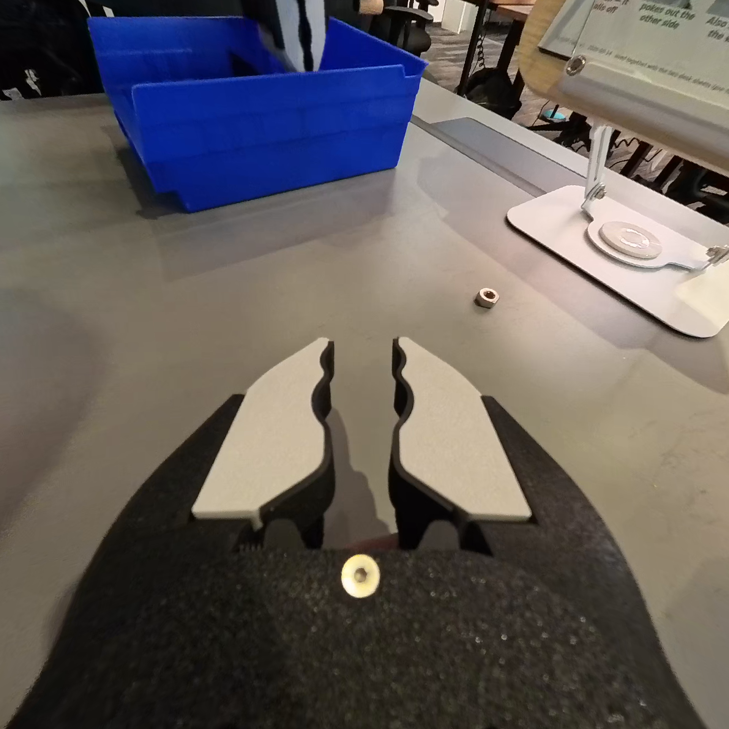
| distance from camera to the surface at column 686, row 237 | 36.0 centimeters |
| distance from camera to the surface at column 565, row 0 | 24.0 centimeters |
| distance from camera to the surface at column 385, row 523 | 16.5 centimeters |
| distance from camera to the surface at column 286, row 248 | 29.2 centimeters |
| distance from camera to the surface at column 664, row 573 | 16.2 centimeters |
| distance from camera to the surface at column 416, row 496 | 6.9 centimeters |
